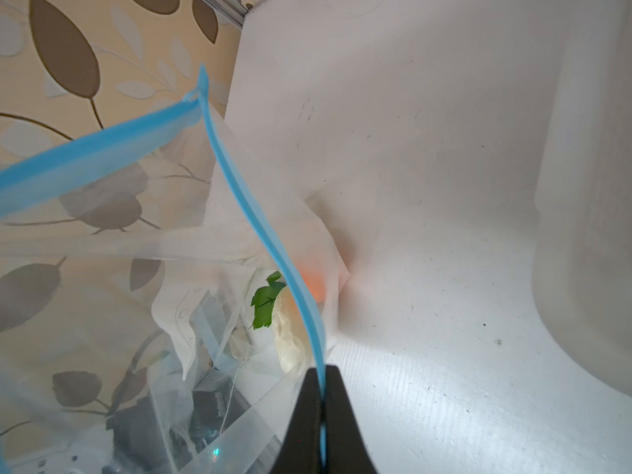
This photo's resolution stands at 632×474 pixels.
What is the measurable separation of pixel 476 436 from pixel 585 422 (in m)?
0.07

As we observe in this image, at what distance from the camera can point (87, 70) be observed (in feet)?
1.70

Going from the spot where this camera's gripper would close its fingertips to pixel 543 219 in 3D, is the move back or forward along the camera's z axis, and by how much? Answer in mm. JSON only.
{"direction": "forward", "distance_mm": 23}

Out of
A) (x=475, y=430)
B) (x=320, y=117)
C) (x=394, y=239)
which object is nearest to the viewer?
(x=475, y=430)

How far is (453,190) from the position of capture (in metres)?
0.25

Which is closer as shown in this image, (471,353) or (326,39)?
(471,353)

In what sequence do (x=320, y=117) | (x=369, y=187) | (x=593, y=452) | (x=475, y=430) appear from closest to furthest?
1. (x=593, y=452)
2. (x=475, y=430)
3. (x=369, y=187)
4. (x=320, y=117)

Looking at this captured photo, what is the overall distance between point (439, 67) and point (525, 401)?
0.29m

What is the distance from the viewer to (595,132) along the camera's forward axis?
113 millimetres

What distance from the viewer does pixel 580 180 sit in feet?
0.37

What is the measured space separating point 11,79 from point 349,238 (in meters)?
0.63

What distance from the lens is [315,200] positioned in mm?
376

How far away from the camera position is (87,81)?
52.1cm

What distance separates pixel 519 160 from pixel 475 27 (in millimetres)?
139

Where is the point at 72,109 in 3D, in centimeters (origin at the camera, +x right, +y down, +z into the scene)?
(-46.5, -22.9, 51.3)

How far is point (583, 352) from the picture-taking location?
10.5 centimetres

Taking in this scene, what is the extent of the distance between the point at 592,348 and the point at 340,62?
0.40 metres

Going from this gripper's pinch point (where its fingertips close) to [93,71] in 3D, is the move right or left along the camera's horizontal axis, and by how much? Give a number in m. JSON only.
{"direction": "left", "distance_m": 0.438}

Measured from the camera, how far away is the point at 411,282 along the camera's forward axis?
264 mm

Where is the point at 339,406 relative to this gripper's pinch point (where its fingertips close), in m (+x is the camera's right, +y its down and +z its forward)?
(0.005, -0.004, -0.021)

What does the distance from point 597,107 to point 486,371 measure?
18.5 centimetres

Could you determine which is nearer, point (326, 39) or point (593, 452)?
point (593, 452)

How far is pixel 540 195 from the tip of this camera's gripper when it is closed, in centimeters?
12.5

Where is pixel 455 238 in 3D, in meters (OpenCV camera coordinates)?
(0.128, 0.001, 0.240)

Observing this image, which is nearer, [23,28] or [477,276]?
[477,276]

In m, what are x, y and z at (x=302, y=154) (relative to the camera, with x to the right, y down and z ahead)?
(-0.019, -0.120, 0.409)

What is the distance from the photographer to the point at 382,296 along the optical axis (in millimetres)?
285
